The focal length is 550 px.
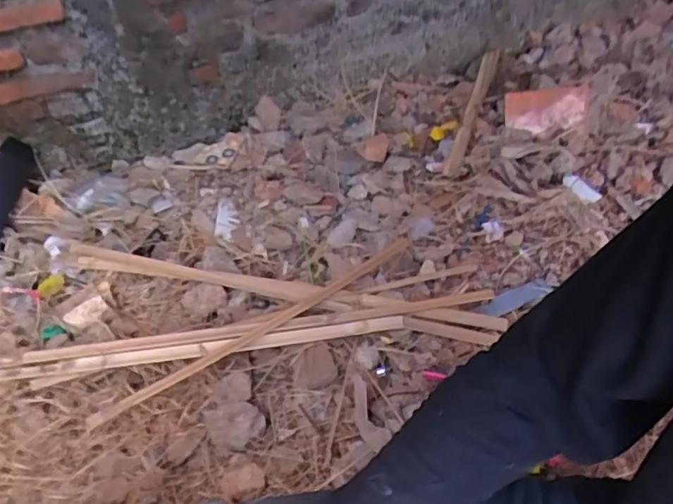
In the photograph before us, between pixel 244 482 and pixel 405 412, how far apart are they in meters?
0.259

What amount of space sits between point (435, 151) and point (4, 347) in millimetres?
949

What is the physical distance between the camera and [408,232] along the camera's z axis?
104.5 cm

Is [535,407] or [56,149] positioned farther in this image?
[56,149]

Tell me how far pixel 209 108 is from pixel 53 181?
1.303ft

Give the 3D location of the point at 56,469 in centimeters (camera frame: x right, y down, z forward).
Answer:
(-40.2, 31.3, 78.4)

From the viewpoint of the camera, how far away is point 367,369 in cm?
88.8

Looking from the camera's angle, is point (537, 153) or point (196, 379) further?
point (537, 153)

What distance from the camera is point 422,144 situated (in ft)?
4.331

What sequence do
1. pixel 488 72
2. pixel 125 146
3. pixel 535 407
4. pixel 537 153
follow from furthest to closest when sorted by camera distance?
pixel 488 72
pixel 125 146
pixel 537 153
pixel 535 407

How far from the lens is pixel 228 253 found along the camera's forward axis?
1056 mm

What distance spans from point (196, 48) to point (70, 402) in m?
0.811

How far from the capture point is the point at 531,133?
50.52 inches

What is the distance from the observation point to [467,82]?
5.147ft

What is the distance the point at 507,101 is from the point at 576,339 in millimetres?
1065

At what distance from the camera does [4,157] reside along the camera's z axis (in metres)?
1.133

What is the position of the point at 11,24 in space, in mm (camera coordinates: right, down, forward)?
(-646, -453, 1085)

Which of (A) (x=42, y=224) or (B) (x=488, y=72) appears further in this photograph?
(B) (x=488, y=72)

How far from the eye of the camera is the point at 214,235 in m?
1.103

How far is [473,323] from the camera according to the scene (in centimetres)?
93.6

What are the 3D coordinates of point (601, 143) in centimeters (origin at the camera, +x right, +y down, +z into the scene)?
(63.2, -25.8, 130.0)

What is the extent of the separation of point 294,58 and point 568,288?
1120mm

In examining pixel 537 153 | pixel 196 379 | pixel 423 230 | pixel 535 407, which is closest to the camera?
pixel 535 407
